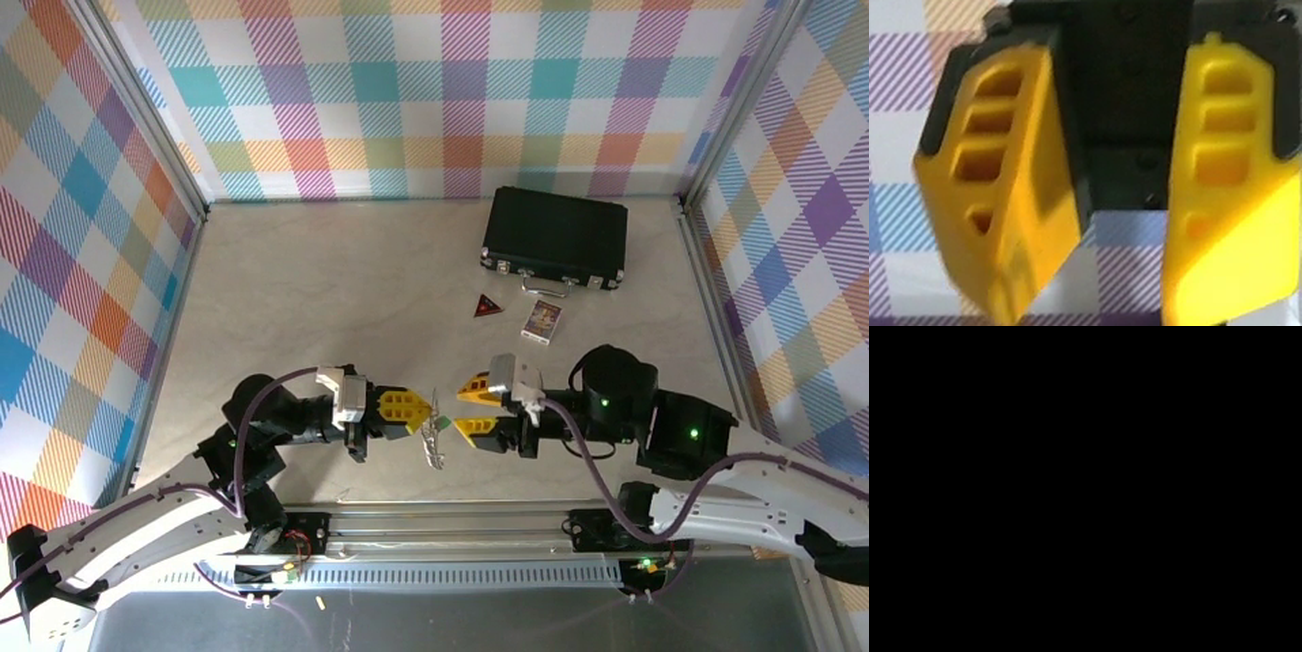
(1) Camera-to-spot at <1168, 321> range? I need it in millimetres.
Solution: Roughly 111 mm.
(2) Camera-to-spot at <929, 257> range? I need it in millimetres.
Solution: Roughly 813 mm.
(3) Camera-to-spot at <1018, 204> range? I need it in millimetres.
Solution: Roughly 131 mm.
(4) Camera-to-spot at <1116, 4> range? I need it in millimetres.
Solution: Roughly 165 mm.
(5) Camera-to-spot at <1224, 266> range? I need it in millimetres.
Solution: Roughly 113 mm.
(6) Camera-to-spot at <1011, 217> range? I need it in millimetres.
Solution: Roughly 127 mm.
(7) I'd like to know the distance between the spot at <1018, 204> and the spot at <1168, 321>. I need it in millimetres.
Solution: Around 39 mm.
